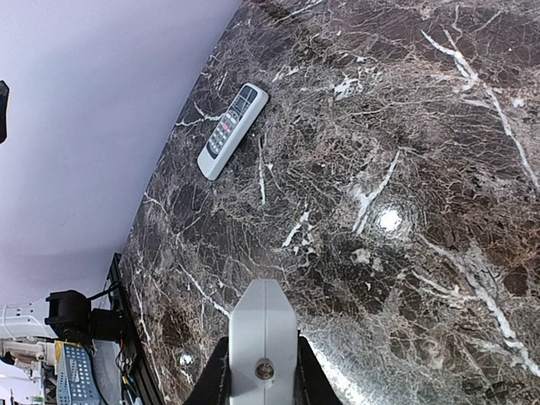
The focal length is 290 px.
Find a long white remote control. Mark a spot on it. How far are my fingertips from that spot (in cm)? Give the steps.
Where the fingertips would meet: pixel (263, 349), depth: about 9.4 cm
Long white remote control: pixel (250, 101), depth: about 33.9 cm
Ahead = object depth - fingertip depth = 33.9 - 9.4 = 24.5 cm
Right of the fingertips: about -1.5 cm
Down from the fingertips: about -17.6 cm
Total distance = sqrt(ahead^2 + right^2 + down^2) = sqrt(24.5^2 + (-1.5)^2 + (-17.6)^2) = 30.2 cm
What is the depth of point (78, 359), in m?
0.605
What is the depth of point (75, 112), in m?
0.481
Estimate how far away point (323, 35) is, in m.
0.298
